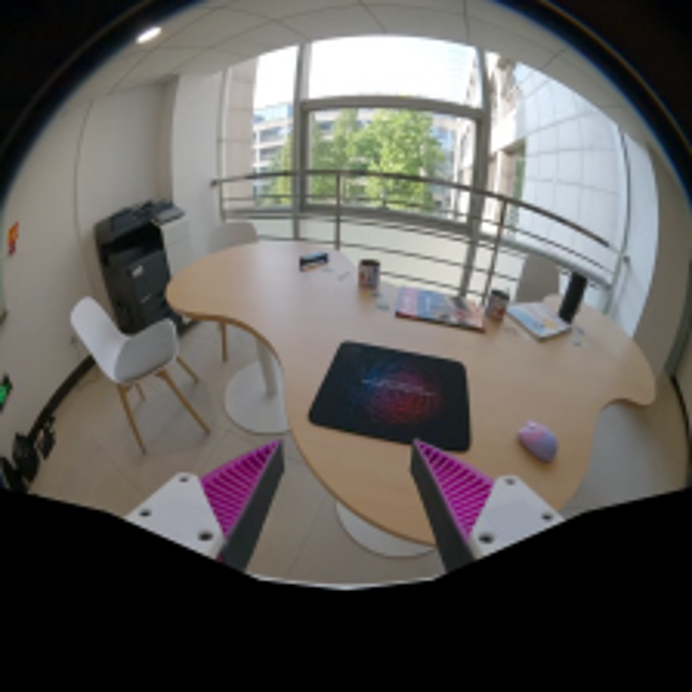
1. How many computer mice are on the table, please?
Just one
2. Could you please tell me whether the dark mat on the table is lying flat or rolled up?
The dark mat is lying flat on the table.
3. Are the camera and the laptop at [551, 310] separated by more than 49 centimeters? Write 1 for yes and 0 for no.
1
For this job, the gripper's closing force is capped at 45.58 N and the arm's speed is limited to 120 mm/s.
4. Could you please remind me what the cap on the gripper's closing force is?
45.58 N
5. How far is the cup at [369, 276] from the wooden table at [295, 310]?
27.9 centimeters
6. Work out which of the small pale pink mouse at [539, 443] and the printer at [137, 261] is closer to the camera.
the small pale pink mouse
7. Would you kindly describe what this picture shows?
A two-fingered gripper with pink ribbed pads is held near a curvy wooden table with a dark mat, a mouse, mugs and printed materials, in a bright room with white chairs, a printer and a large window overlooking trees.
8. What distance separates the printer at [137, 261] from the laptop at [551, 310]?
230.9 centimeters
